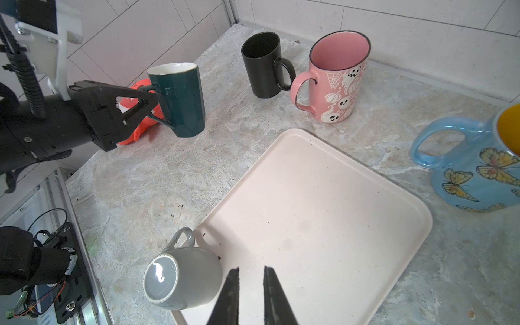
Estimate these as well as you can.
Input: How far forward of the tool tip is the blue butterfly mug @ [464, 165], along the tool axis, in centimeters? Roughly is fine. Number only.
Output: 14
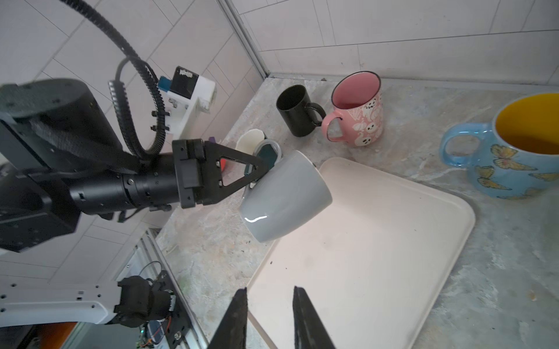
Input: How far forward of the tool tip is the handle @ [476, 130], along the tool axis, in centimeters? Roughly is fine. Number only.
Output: 21
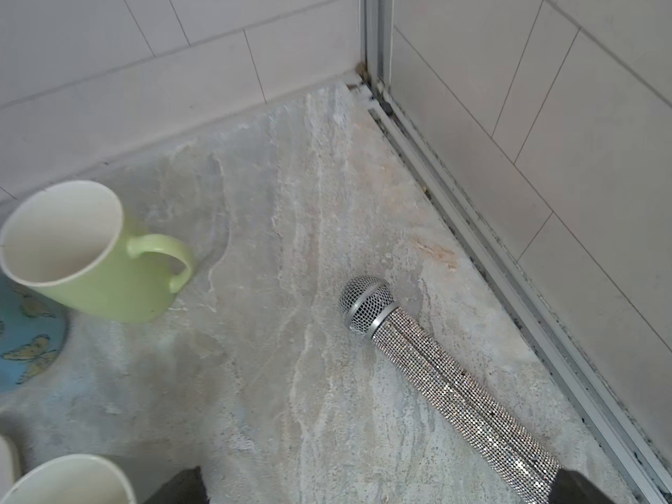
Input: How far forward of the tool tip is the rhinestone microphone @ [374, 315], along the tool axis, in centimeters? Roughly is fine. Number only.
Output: 19
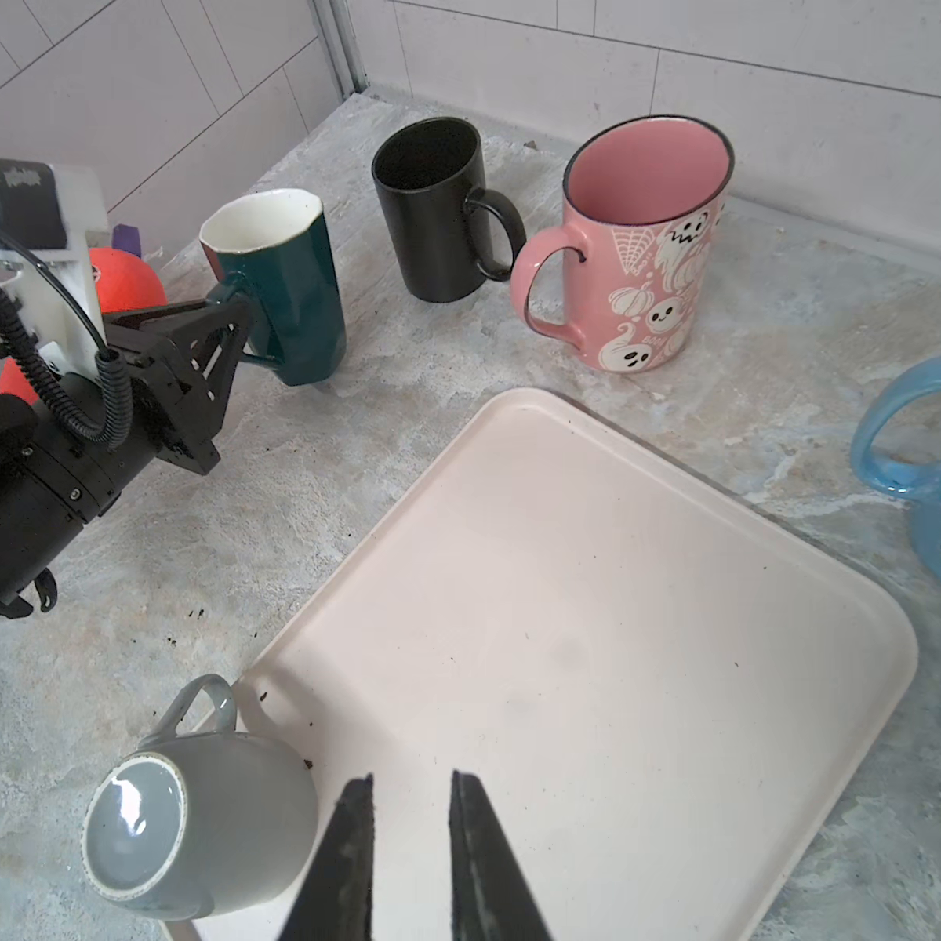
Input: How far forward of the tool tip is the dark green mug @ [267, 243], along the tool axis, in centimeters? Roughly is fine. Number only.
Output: 32
